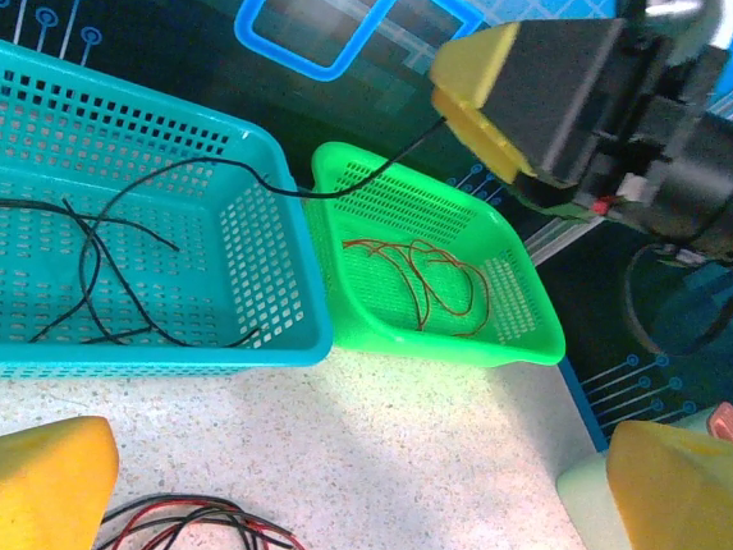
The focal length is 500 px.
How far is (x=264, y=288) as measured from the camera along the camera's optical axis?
0.454m

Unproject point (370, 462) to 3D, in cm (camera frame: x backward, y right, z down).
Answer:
(-49.0, 0.3, 18.3)

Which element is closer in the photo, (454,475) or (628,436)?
(628,436)

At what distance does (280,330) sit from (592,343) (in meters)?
0.629

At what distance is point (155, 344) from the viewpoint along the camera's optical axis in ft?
1.360

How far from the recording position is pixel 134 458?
361 millimetres

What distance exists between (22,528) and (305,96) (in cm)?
55.4

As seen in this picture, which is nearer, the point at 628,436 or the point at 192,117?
the point at 628,436

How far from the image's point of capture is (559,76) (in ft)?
0.603

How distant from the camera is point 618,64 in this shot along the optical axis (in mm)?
189

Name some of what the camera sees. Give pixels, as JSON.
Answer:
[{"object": "black strand", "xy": [388, 163]}]

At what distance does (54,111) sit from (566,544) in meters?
0.701

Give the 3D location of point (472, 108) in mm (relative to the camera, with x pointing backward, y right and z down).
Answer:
(-194, 41, -65)

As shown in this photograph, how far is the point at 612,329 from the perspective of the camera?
0.833 meters

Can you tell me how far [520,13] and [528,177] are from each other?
0.401 metres

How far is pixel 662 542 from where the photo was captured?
81mm

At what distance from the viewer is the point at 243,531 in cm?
37.7

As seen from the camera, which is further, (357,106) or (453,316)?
(453,316)
